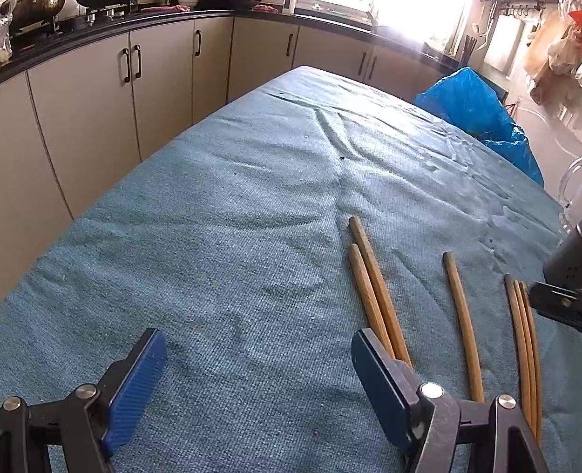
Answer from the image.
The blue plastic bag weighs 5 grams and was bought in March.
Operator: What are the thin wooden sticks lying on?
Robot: A blue-grey cloth
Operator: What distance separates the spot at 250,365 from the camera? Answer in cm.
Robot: 11.6 cm
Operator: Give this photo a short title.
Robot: Wooden sticks on a cloth-covered table
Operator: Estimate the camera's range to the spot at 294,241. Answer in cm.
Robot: 17.3 cm
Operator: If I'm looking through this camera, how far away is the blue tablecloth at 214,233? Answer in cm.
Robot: 16.2 cm
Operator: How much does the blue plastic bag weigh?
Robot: 5 grams
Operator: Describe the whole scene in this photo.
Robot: A table covered with a blue-grey cloth has several thin wooden sticks lying on its right side, with a bright blue plastic bag near the far edge. Dark gripper fingers with blue pads reach in from the bottom of the view. Behind the table are cream cupboards under a dark countertop, with a bright window beyond.
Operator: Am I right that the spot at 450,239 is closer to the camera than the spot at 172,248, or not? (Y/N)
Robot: N
